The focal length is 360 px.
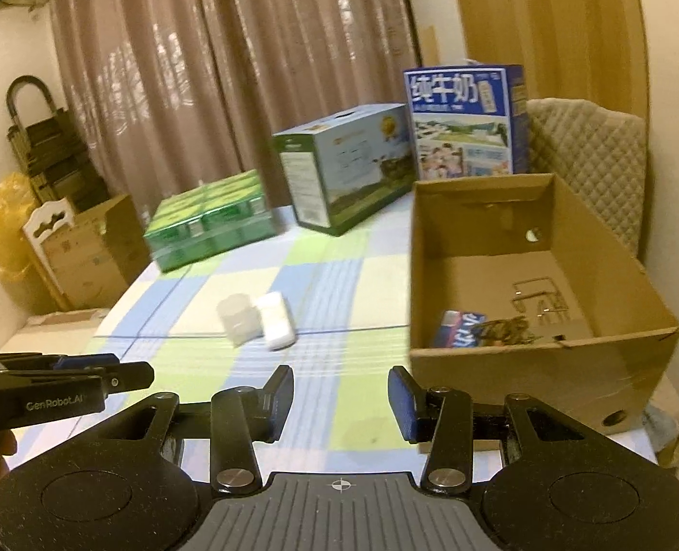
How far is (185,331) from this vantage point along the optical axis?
0.525 m

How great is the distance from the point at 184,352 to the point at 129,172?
1.672 metres

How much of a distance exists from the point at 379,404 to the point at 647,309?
275 mm

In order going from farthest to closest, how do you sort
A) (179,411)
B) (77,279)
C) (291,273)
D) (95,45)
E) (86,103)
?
(86,103) → (95,45) → (77,279) → (291,273) → (179,411)

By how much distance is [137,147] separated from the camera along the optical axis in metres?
1.609

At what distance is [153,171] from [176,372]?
160.3cm

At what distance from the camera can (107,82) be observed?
4.637 feet

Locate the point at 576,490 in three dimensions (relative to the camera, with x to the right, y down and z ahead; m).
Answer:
(0.042, 0.037, 0.045)

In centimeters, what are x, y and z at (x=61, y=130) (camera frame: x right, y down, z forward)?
(-158.1, -84.7, 148.5)

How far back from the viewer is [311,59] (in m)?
1.334

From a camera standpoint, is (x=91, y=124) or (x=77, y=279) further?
(x=91, y=124)

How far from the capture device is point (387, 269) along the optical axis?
21.84 inches

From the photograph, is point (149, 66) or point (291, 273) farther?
point (149, 66)

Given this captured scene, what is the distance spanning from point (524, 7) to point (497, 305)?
0.650 metres

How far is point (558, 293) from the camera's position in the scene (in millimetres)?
419

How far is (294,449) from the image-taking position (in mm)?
321

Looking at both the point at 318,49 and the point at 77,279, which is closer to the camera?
the point at 77,279

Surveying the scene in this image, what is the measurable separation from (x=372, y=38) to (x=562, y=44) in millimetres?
947

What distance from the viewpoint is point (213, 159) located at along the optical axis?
65.03 inches

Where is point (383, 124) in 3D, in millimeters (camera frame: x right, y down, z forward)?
(88, -306, 686)

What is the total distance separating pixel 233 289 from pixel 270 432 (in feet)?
1.747

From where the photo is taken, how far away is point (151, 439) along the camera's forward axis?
6.3 cm

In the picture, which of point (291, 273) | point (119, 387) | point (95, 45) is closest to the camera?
point (119, 387)
